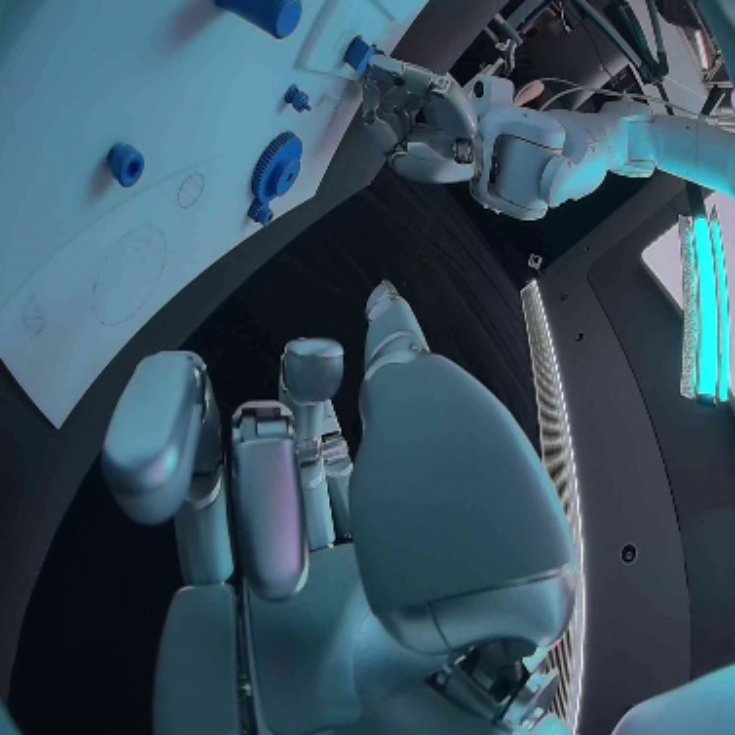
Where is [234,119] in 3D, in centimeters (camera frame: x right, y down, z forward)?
(-9.2, -13.8, 14.0)

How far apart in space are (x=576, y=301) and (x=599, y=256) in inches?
21.39

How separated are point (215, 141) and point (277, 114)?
0.067 m

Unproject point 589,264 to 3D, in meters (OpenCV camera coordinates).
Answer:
(2.191, -0.865, 1.979)

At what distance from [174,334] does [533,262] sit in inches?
133.74

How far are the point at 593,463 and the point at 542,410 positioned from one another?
1.809 ft

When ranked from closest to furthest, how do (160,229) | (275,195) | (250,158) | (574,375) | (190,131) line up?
(190,131) < (160,229) < (250,158) < (275,195) < (574,375)

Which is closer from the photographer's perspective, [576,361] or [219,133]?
[219,133]

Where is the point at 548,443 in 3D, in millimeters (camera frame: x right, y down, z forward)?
(1280, 415, 1552)

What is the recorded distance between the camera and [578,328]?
1.798 meters

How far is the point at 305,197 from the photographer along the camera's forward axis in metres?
0.365

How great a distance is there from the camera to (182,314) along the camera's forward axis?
0.259 meters

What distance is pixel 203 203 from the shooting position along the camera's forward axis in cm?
17.1

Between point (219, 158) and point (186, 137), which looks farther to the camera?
point (219, 158)

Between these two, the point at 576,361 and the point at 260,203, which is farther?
the point at 576,361

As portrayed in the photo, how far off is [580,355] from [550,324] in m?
0.473

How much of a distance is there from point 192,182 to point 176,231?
33mm

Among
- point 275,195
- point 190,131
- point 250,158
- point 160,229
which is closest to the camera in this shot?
point 190,131

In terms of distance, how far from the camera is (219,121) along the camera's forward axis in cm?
12.8

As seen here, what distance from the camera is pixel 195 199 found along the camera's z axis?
159 mm

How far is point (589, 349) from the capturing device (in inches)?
63.68

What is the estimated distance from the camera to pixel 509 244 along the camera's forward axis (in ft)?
8.888

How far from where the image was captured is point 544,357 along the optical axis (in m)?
1.950
